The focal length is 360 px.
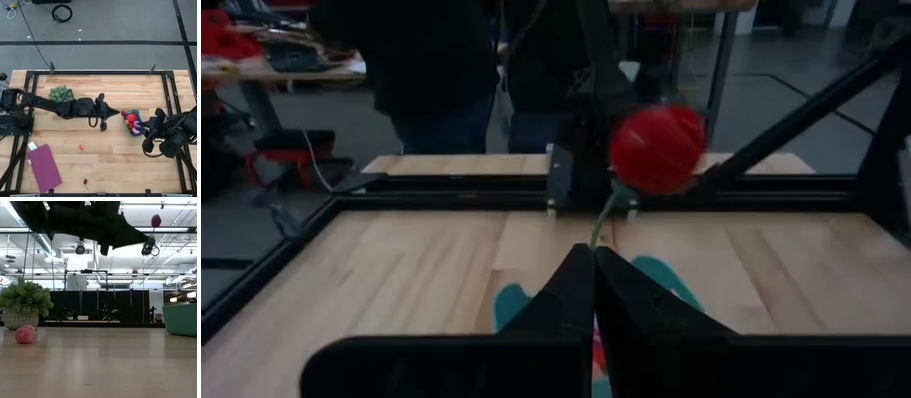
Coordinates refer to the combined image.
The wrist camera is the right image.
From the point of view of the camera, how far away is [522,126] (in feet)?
5.84

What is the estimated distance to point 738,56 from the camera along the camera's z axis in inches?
167.12

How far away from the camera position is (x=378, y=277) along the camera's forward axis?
0.40 m

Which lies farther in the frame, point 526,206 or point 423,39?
point 423,39

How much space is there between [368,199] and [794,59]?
487.7 centimetres

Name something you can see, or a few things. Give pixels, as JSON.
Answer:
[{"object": "red cherry-like fruit", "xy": [656, 149]}]

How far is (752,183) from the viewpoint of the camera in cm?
51.4

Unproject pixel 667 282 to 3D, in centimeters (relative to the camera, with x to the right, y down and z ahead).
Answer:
(9.3, 6.9, 30.7)

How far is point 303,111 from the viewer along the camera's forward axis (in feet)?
11.10

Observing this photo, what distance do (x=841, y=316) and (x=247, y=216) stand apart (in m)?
2.78

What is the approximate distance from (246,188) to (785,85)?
4608 millimetres

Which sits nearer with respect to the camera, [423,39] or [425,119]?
[423,39]

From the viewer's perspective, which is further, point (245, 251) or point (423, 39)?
point (245, 251)

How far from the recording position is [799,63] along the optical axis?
152.82 inches

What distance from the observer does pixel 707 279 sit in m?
0.38

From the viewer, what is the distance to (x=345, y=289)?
1.264 ft

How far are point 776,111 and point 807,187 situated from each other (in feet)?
9.40

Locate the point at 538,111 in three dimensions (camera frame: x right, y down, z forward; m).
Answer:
(-0.111, -0.487, 1.940)
